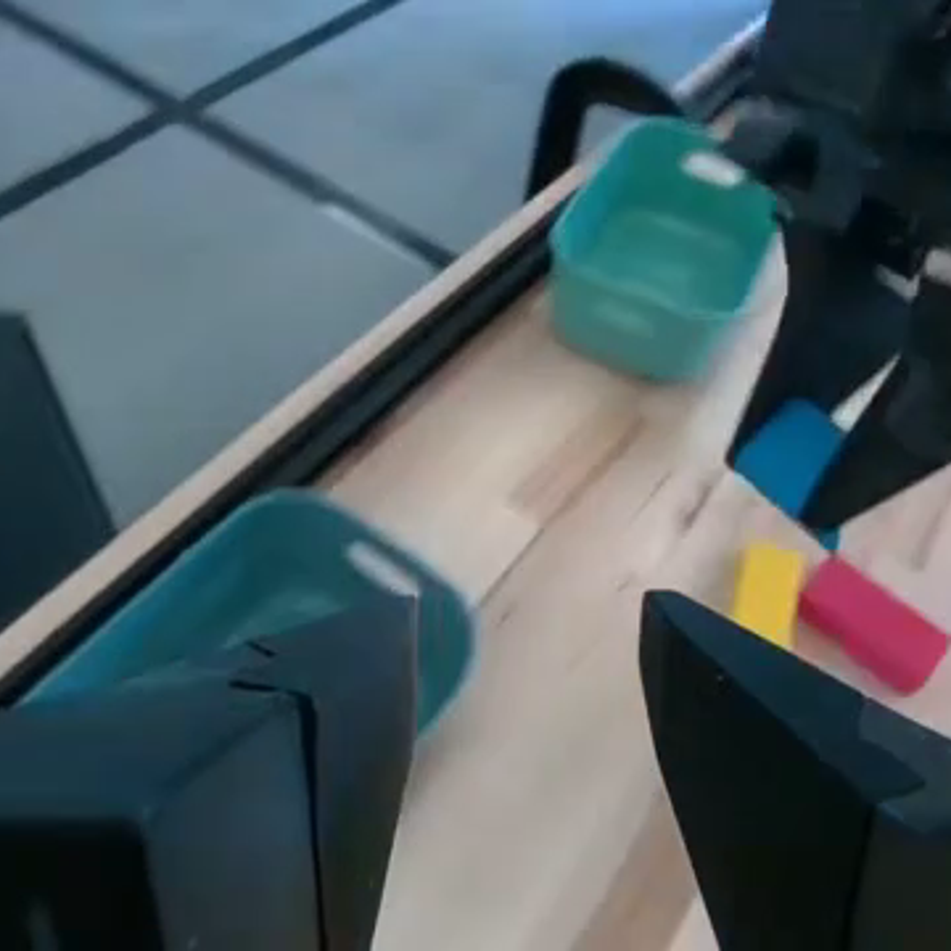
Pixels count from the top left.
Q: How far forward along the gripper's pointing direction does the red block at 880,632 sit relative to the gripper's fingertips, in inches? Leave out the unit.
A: 8.8
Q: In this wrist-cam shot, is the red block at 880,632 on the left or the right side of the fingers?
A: right
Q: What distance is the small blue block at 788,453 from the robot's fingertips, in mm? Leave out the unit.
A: 161
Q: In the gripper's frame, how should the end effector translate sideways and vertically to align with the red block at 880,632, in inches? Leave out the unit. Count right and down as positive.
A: [6.8, 5.0]
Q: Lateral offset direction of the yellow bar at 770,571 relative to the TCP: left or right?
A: right
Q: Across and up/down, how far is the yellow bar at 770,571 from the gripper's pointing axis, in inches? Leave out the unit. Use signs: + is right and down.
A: [5.1, 4.3]
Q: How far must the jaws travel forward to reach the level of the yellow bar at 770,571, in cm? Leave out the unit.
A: 24.3
